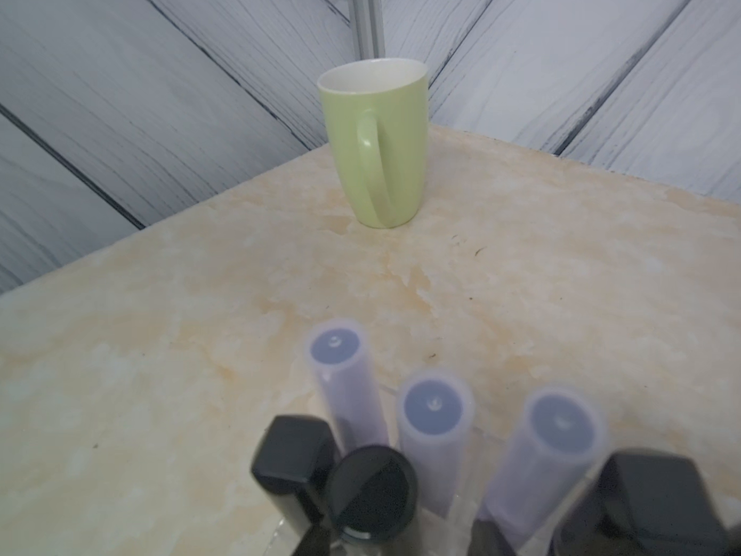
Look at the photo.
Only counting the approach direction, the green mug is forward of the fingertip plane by 20.0 cm.
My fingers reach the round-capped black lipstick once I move 0.7 cm to the left, 2.0 cm up and 0.7 cm back.
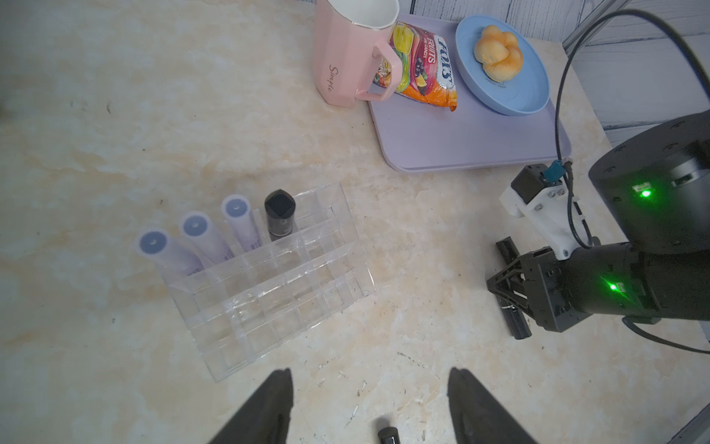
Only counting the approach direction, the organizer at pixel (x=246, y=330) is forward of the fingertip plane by 10.4 cm.
